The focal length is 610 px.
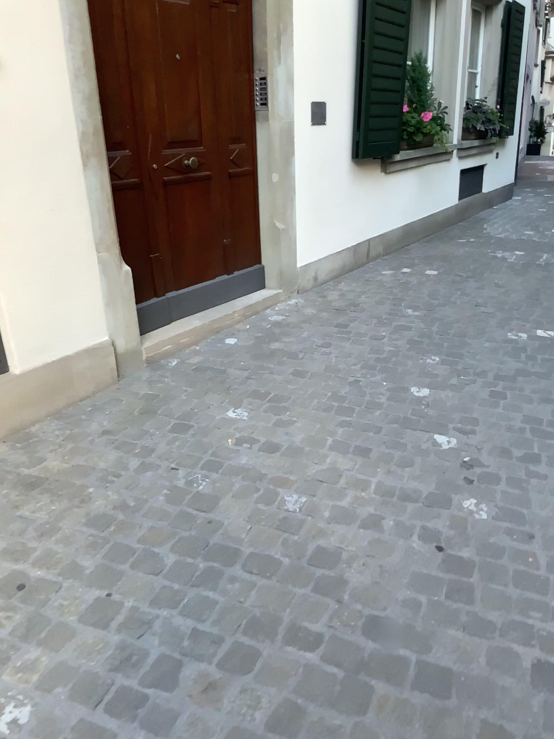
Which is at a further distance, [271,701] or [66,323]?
[66,323]

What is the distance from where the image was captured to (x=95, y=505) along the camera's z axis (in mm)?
2125

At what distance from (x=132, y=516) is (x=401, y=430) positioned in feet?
3.90

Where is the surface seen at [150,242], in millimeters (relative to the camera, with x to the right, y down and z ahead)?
(-702, -663, 3418)

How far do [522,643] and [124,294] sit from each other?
2305mm

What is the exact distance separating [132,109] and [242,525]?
88.2 inches

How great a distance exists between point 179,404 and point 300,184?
6.76 ft

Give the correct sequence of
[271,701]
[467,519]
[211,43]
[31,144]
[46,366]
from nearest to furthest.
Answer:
[271,701] → [467,519] → [31,144] → [46,366] → [211,43]

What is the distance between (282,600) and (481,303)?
3.07 meters

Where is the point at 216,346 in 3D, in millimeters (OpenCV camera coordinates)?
(-339, -86, 3500)

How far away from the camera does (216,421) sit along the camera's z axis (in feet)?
8.80

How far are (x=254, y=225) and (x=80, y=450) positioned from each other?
7.34ft

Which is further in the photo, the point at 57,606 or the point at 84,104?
the point at 84,104

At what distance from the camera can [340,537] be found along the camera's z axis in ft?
6.49

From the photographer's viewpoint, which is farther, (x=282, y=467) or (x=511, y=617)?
(x=282, y=467)

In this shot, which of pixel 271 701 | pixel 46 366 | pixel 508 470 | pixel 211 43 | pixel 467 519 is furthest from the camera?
pixel 211 43

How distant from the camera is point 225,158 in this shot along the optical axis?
12.5ft

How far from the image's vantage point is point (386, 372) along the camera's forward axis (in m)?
3.18

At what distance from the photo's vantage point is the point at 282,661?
153cm

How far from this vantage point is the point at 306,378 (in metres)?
3.10

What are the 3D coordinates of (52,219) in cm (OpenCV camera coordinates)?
(-96, -61, 262)

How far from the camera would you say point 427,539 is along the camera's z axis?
1.97 m

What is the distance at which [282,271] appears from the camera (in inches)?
167
